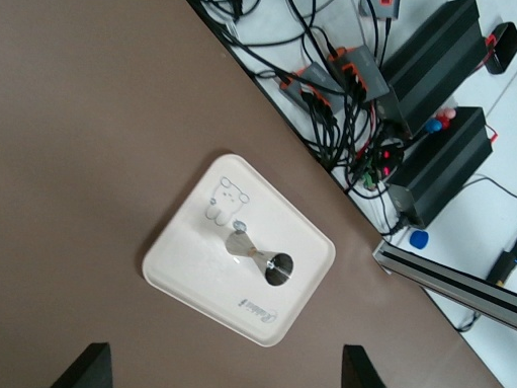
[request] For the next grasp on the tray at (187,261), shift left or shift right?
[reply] left
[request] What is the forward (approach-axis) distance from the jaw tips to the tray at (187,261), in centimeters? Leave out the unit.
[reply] 40.8
